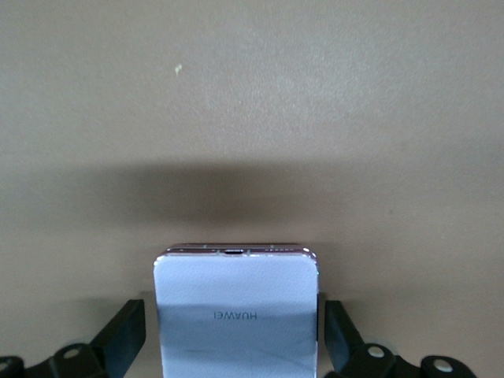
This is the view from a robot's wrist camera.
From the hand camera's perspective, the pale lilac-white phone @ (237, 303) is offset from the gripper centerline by 0.015 metres up.
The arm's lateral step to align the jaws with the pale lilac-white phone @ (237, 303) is 0.003 metres right.
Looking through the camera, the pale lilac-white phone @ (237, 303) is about 0.136 metres away.
